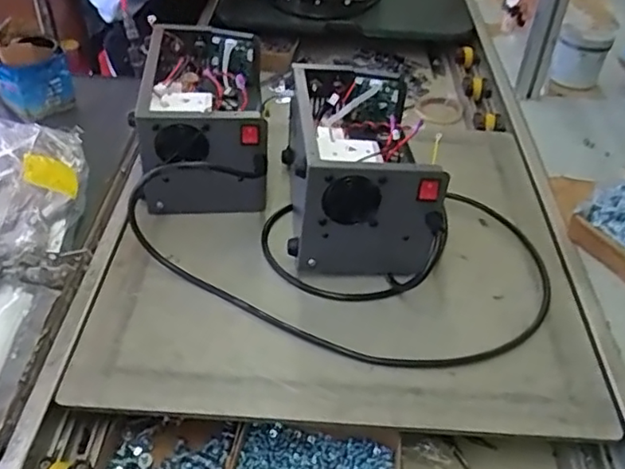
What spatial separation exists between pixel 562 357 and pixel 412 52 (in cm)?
83.8

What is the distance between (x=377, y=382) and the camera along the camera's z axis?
68.4 centimetres

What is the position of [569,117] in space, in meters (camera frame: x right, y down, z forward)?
(0.466, -0.212, 1.120)

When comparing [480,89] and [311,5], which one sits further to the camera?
[311,5]

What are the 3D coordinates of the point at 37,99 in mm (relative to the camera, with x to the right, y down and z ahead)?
(-440, -215, 993)

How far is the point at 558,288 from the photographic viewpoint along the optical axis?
81.1 centimetres

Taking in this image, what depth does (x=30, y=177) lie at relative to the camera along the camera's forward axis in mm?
777

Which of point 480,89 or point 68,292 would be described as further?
point 480,89

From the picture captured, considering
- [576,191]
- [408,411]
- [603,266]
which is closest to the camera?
[408,411]

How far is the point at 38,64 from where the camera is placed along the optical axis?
0.956 metres

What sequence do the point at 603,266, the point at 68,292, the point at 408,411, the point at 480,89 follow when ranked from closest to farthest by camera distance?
1. the point at 408,411
2. the point at 68,292
3. the point at 603,266
4. the point at 480,89

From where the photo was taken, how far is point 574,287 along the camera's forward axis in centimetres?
81.5

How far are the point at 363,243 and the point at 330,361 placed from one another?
0.151 m

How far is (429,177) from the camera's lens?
2.305 ft

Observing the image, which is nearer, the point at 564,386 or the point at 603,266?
the point at 564,386

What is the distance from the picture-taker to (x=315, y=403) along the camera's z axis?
660 millimetres

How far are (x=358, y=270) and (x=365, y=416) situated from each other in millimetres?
200

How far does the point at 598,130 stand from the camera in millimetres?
1057

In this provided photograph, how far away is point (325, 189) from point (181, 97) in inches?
10.17

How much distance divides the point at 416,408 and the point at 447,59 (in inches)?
35.66

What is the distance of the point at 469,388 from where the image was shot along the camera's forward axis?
68.0cm

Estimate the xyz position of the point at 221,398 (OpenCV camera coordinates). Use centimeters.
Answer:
(-9.6, 17.4, 65.7)

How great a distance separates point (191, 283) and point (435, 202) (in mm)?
312
